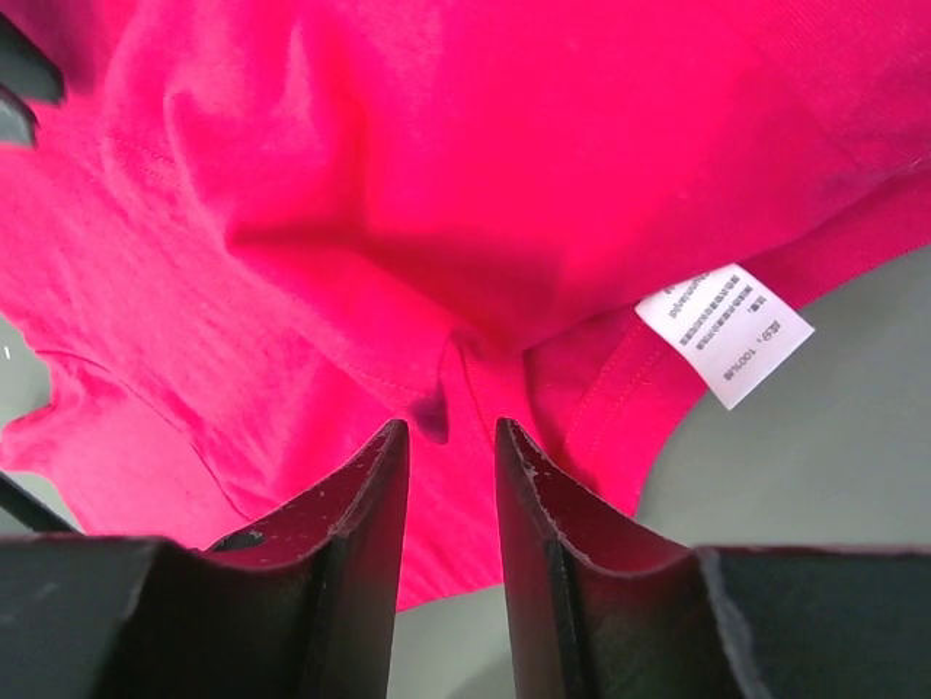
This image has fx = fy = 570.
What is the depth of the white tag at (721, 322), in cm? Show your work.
Actual span ≈ 2.4 cm
Opposite edges: (684, 358), (762, 284)
Apparent span = √((762 - 684)² + (358 - 284)²) = 108 px
Depth = focal length · actual span / apparent span = 570 · 2.4 / 108 = 12.7 cm
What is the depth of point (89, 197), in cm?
23.2
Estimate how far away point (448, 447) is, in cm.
20.0
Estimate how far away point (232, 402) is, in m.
0.242
